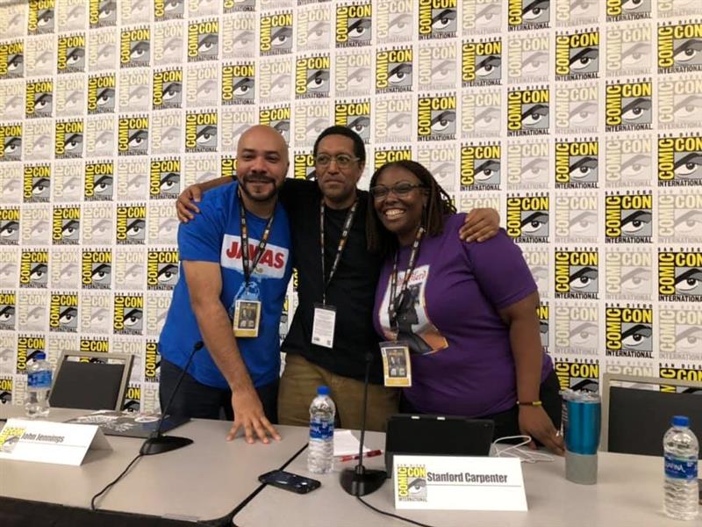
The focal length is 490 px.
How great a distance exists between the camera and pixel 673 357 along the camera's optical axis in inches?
96.1

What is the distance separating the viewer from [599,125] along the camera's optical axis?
100.0 inches

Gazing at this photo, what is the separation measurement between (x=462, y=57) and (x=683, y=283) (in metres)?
1.64

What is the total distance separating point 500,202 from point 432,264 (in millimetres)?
1205

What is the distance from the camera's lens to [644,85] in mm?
2490

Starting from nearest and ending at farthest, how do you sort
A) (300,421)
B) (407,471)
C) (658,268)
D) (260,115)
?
(407,471)
(300,421)
(658,268)
(260,115)

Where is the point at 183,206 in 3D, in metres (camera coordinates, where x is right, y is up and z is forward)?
(-0.64, 0.22, 1.85)

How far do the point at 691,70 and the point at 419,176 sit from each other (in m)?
1.74

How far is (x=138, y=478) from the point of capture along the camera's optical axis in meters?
1.21

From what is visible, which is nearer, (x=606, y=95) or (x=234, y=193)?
(x=234, y=193)

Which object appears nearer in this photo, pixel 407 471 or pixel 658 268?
pixel 407 471

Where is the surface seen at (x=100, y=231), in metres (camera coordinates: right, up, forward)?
(-1.65, 0.21, 3.22)

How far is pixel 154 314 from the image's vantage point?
10.1ft

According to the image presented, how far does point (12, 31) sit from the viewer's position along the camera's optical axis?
3.43m

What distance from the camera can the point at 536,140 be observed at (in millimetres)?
2607

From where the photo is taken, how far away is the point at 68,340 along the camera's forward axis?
3.25 meters

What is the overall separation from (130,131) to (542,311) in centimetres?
277

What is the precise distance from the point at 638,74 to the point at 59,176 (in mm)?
3587

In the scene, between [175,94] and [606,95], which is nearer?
[606,95]

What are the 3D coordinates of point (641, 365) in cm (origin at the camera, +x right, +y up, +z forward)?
(147, -52, 247)

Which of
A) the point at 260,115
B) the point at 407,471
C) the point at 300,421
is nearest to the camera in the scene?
the point at 407,471

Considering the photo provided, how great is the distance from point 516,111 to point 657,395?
5.13 feet

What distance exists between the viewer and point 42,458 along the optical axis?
4.27 ft
